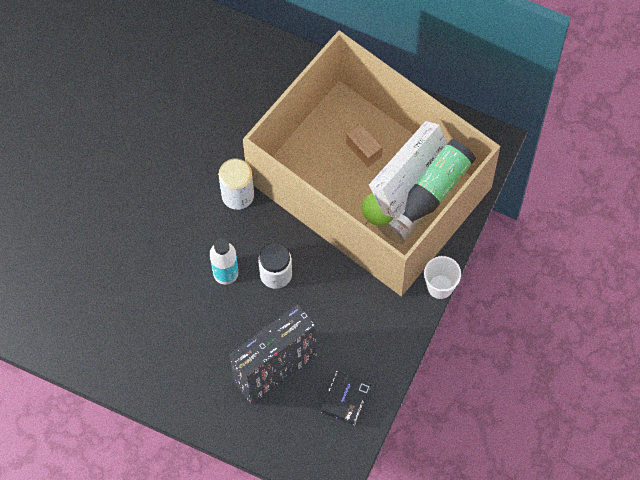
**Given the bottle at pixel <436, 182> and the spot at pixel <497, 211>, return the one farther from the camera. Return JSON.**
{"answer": "spot at pixel <497, 211>"}

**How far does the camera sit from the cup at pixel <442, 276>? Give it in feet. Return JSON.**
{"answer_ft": 12.6}

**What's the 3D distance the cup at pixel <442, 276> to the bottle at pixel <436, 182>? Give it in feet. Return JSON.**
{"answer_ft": 0.8}

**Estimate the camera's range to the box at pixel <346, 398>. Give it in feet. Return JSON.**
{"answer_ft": 12.3}

